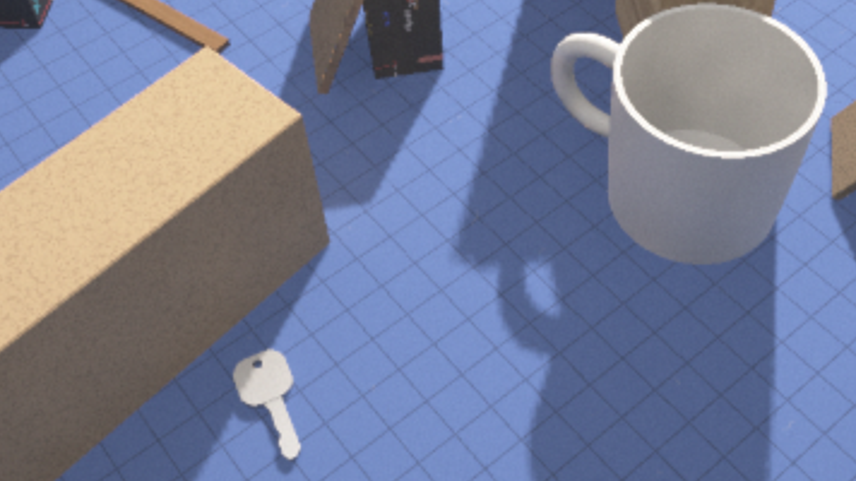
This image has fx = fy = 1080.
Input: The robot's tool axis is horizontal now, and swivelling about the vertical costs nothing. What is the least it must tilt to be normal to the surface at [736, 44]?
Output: about 1°
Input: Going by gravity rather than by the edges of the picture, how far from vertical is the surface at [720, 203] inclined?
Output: about 2°
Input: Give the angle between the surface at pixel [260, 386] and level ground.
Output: about 0°
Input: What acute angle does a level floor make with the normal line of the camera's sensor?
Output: about 56°
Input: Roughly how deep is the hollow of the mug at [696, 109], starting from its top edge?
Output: about 0.075 m
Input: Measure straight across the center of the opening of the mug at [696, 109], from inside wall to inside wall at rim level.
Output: about 0.076 m
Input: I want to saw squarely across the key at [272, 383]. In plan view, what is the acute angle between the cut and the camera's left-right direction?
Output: about 19°
